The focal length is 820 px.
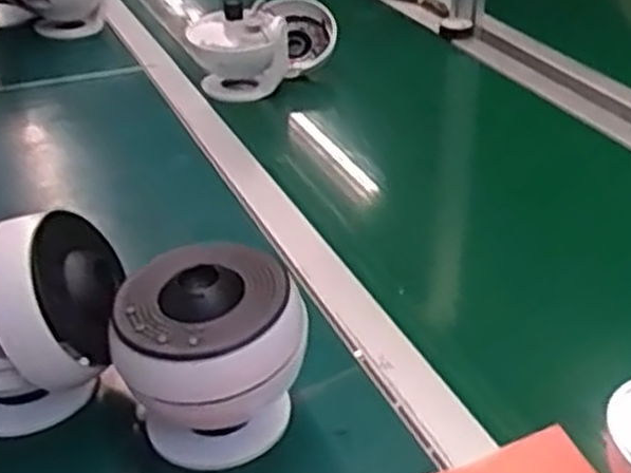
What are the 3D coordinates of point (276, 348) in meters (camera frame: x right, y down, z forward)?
(-0.022, 0.066, 0.495)

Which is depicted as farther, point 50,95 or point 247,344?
point 50,95

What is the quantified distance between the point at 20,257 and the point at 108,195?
37.9cm

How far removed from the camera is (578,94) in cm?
108.7

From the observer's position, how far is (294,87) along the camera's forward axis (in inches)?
43.03

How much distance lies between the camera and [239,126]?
1018mm

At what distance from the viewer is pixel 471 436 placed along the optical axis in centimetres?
55.1

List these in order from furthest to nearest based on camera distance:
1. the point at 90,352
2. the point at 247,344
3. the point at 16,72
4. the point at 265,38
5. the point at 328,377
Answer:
the point at 16,72, the point at 265,38, the point at 328,377, the point at 90,352, the point at 247,344

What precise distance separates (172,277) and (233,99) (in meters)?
0.578

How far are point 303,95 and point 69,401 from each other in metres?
0.624

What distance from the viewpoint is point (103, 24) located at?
1.249 m

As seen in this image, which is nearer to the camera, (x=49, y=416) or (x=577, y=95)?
(x=49, y=416)

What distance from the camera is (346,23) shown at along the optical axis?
142.8 cm

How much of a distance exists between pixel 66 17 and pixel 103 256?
0.754m

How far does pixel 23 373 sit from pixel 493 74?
0.882 meters

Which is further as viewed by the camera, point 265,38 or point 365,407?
point 265,38

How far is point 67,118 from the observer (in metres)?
0.990

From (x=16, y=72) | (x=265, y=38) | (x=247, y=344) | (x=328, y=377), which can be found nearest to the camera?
(x=247, y=344)

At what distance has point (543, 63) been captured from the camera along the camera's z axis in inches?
45.46

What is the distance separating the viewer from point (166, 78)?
43.23 inches

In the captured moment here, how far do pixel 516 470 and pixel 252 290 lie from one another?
0.640ft

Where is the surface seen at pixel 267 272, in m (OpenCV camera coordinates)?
(-0.029, 0.023, 0.530)

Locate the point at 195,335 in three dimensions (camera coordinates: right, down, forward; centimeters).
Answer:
(-6.7, 5.6, 48.7)
